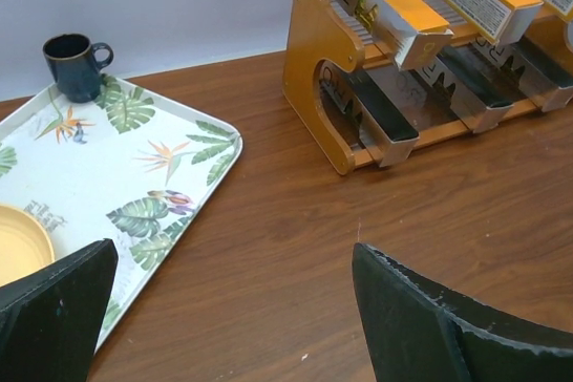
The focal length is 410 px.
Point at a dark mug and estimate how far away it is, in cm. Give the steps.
Pixel: (75, 67)
Edges: (44, 55), (101, 77)
Size in the image = sqrt((101 - 44)^2 + (77 - 55)^2) = 61 px
Physical size ≈ 7.9 cm
Depth = focal length * physical size / size in the image = 410 * 7.9 / 61 = 53.1 cm
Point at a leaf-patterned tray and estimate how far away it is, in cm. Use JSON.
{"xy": [121, 167], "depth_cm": 52.5}
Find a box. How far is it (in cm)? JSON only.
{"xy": [494, 4], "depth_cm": 44.8}
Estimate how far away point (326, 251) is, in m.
0.47
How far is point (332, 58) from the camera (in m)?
0.47
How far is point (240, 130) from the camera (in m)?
0.58
